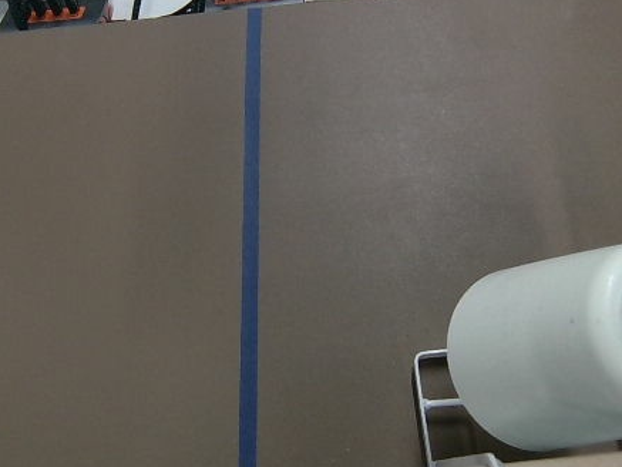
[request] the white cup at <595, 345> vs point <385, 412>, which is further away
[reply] point <385, 412>
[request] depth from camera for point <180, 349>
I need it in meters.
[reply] 0.376m
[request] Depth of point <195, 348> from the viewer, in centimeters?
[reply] 37.5cm
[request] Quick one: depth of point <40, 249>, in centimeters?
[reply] 40.6cm
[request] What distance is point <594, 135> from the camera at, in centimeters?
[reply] 39.8cm
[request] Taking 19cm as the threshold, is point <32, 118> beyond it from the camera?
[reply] yes
